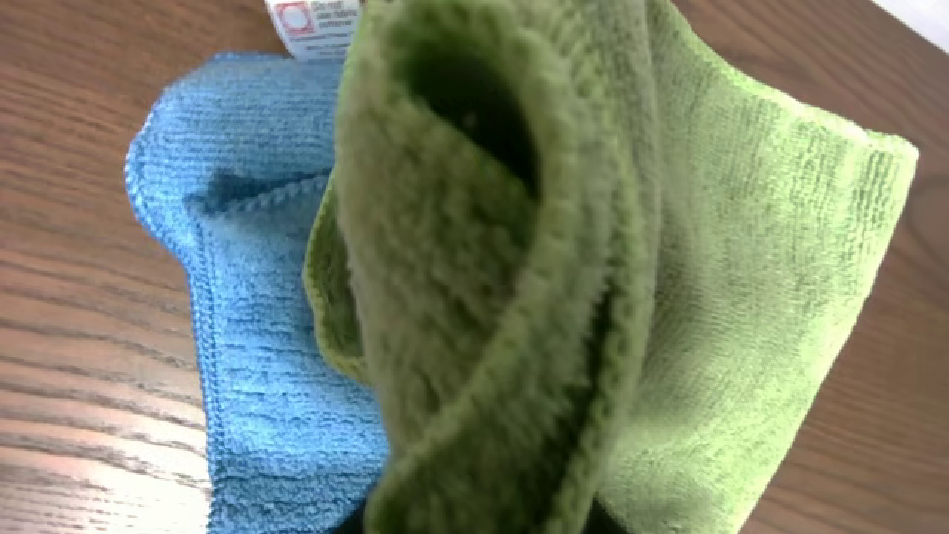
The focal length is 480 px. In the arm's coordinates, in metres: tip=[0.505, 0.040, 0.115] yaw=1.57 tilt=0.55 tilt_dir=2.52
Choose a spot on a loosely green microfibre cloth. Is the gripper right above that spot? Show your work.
Loosely green microfibre cloth: pixel (587, 349)
Where the gripper would land: (381, 338)
Gap right in the picture: about 0.005 m
Gap up in the picture: about 0.023 m, after correcting for the viewing angle (in raw pixels, the point is below the landing spot)
Picture right, in the arm's axes = (cos(yaw), sin(yaw)) = (cos(1.57), sin(1.57)) = (0.001, 1.000)
Picture up, in the arm's axes = (-sin(yaw), cos(yaw)) = (-1.000, 0.001)
Move = gap right * picture right + gap up * picture up = 0.005 * (0.001, 1.000) + 0.023 * (-1.000, 0.001) = (-0.023, 0.005) m
Target = tip + move = (0.505, 0.040) + (-0.023, 0.005) = (0.482, 0.045) m
Length of the move = sqrt((-0.023)^2 + 0.005^2) = 0.024 m
Lined up (within 0.02 m)? 0.024 >= 0.02, so no
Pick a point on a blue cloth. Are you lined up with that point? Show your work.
Blue cloth: pixel (229, 163)
Where the gripper would land: (381, 338)
Gap right in the picture: about -0.050 m
Gap up in the picture: about 0.058 m
Picture right, in the arm's axes = (cos(yaw), sin(yaw)) = (cos(1.57), sin(1.57)) = (0.001, 1.000)
Picture up, in the arm's axes = (-sin(yaw), cos(yaw)) = (-1.000, 0.001)
Move = gap right * picture right + gap up * picture up = -0.050 * (0.001, 1.000) + 0.058 * (-1.000, 0.001) = (-0.058, -0.050) m
Target = tip + move = (0.505, 0.040) + (-0.058, -0.050) = (0.447, -0.010) m
Length of the move = sqrt((-0.058)^2 + (-0.050)^2) = 0.077 m
Lined up (within 0.02 m)? 0.077 >= 0.02, so no
